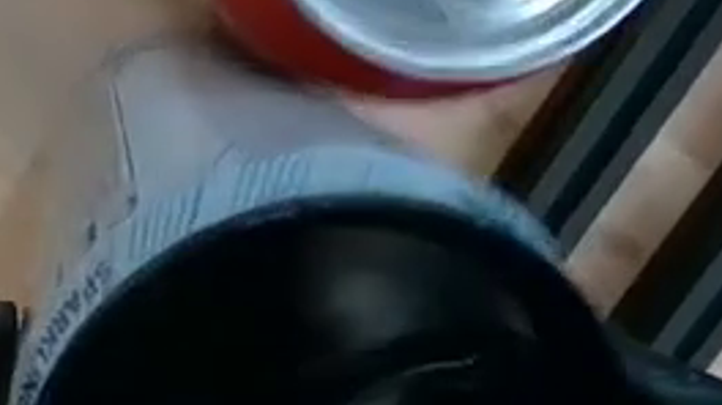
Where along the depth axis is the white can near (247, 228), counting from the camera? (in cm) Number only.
7.8
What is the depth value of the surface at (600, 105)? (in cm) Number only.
23.5
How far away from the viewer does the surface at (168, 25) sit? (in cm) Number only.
21.1
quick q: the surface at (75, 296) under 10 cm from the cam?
yes
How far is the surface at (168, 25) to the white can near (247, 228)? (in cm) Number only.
14.5
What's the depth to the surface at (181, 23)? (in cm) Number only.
21.2
